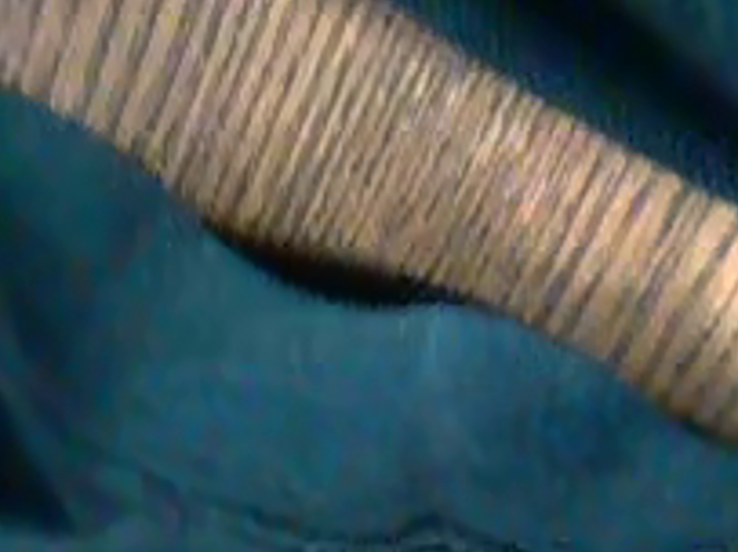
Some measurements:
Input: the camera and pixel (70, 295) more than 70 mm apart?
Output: Yes.
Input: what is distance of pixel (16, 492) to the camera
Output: 111 mm.
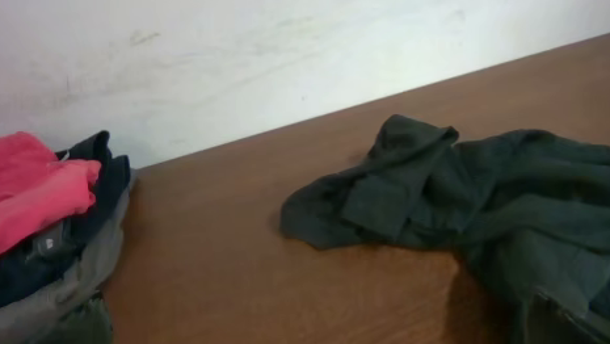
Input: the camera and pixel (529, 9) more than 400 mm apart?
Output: Yes.
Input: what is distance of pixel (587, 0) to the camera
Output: 674 mm.
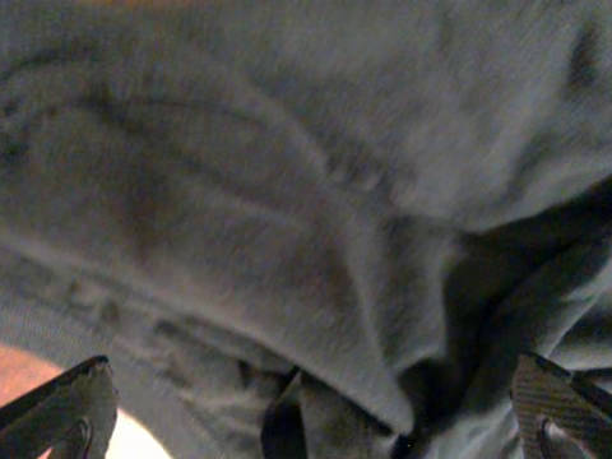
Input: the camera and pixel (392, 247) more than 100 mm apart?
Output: Yes.
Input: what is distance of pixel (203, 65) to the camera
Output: 120 mm.
